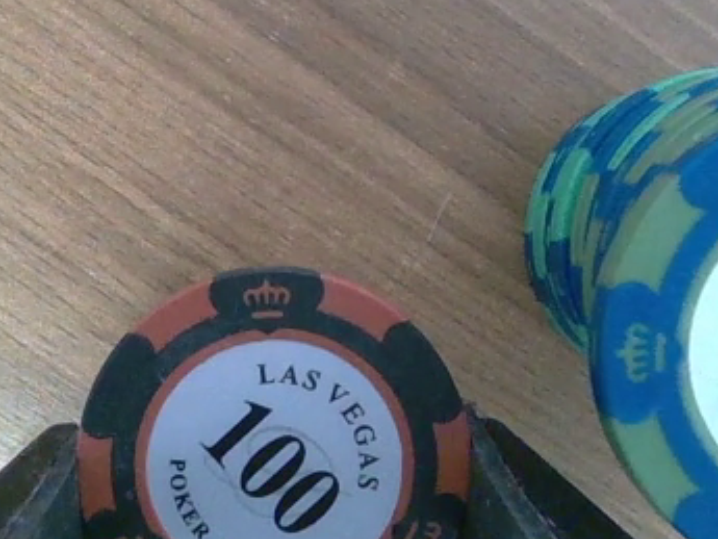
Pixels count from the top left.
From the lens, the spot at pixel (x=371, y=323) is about 0.084 m away.
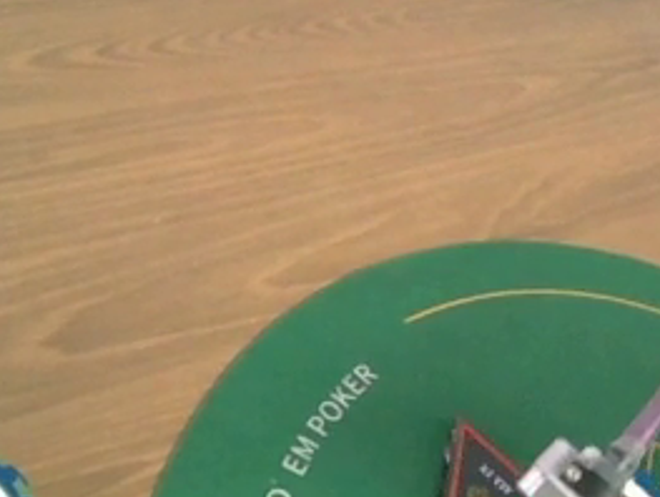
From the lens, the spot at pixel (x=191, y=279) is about 0.481 m away.
